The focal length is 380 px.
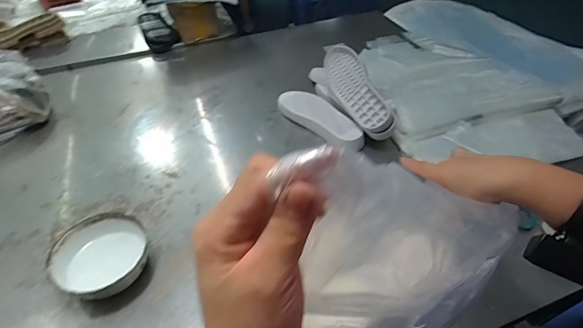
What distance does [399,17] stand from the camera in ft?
2.996

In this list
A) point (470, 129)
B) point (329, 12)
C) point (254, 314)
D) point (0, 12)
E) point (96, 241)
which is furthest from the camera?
point (329, 12)

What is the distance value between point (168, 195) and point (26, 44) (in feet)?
2.269

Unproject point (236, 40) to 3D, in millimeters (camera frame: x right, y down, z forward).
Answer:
(-152, -345, 1045)

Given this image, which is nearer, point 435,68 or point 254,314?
point 254,314

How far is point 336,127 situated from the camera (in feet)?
2.612

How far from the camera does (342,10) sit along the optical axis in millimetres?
1477

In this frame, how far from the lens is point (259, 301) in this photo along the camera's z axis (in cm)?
18.9

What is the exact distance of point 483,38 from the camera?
83.4cm

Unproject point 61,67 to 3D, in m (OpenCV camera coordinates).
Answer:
(-0.636, -0.268, 1.037)

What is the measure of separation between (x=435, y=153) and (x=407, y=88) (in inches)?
6.29

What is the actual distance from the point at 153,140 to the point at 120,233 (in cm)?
28.0

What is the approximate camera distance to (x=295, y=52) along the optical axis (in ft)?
3.064

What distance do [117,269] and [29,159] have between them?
0.413 meters

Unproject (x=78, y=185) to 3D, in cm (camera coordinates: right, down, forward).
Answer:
(-43.5, 4.5, 76.8)

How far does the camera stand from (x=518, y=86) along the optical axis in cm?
75.7

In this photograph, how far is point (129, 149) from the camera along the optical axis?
839mm

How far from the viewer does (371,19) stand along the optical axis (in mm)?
993

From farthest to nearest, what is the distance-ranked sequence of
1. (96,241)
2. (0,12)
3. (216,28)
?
1. (0,12)
2. (216,28)
3. (96,241)

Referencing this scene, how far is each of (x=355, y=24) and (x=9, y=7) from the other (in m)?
1.083

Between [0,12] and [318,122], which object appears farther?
[0,12]

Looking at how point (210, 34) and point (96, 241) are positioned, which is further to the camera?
point (210, 34)

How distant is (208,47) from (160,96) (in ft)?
0.699
